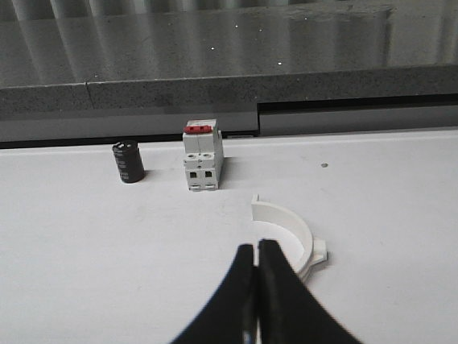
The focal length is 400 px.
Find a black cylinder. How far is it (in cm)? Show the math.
Pixel: (125, 150)
Edges: (123, 141), (133, 182)
Apparent size = √((133 - 123)² + (182 - 141)²) = 42 px
Physical size ≈ 5.1 cm
Distance from the camera = focal length · physical size / apparent size = 400 · 5.1 / 42 = 48.6 cm
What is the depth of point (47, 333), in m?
0.309
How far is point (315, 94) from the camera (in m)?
0.533
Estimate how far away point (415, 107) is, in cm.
55.5
